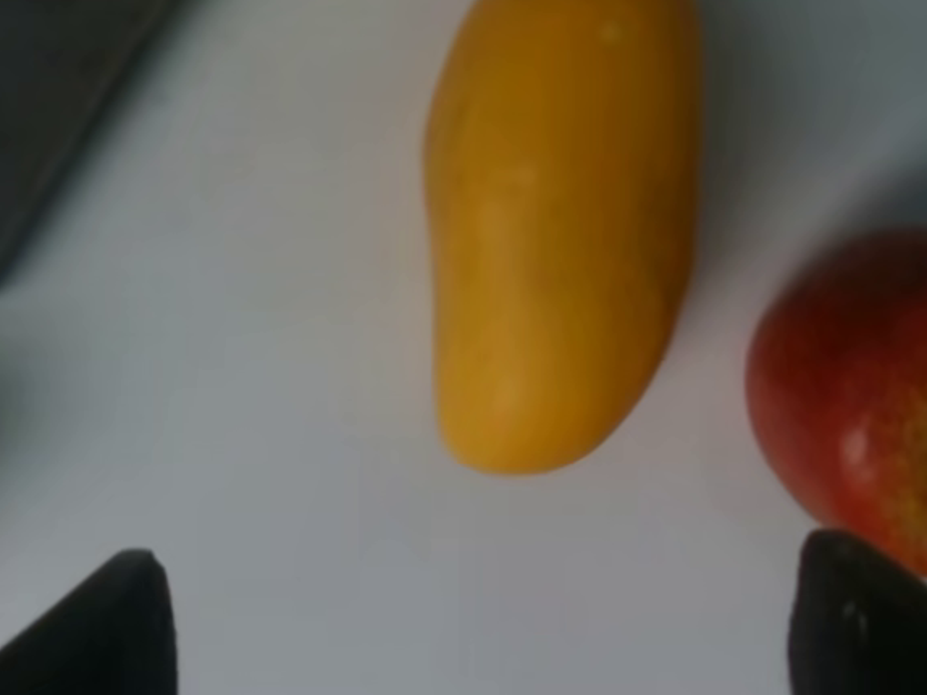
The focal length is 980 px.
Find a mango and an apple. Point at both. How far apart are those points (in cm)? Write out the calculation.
Mango: pixel (564, 206), depth ~ 21.2 cm
Apple: pixel (861, 401), depth ~ 22.9 cm
Offset in the image plane ~ 8.3 cm
Depth offset = 22.9 - 21.2 = 1.7 cm
Straight-line distance = sqrt(offset in the image plane**2 + depth offset**2) = sqrt(8.3**2 + 1.7**2) = 8.5 cm
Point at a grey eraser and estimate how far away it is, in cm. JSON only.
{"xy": [10, 91], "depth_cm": 22.2}
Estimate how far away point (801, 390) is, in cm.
24.5
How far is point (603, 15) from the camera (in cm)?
21.1
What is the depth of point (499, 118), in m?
0.216
